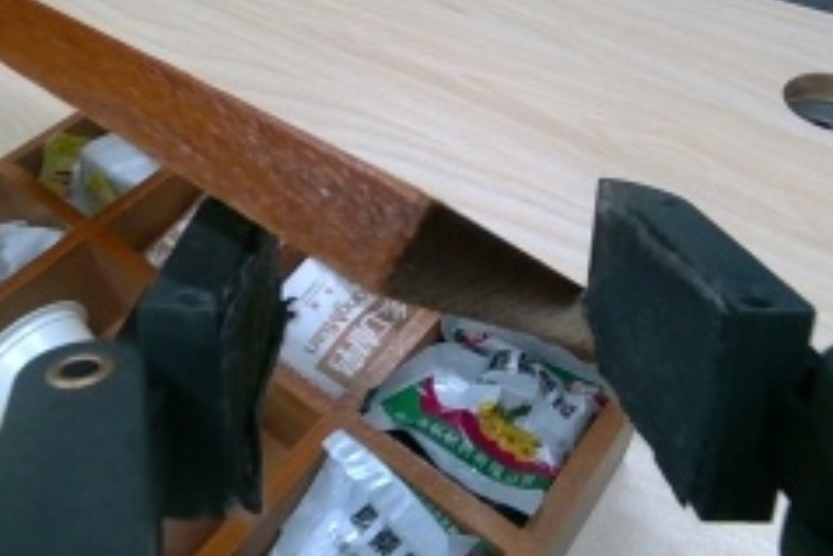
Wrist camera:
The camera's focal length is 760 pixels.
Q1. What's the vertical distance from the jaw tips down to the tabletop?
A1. The drop is 16.9 centimeters.

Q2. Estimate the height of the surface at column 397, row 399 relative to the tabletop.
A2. It's 4.8 centimeters up.

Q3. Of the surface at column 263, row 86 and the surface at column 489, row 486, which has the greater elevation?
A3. It's the surface at column 489, row 486.

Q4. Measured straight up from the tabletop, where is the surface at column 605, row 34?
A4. It's 0.0 centimeters up.

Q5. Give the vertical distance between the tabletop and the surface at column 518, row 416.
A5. Its height is 4.4 centimeters.

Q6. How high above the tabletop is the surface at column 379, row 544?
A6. It's 4.4 centimeters up.

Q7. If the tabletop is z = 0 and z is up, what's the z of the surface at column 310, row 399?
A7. It's 5.1 centimeters up.

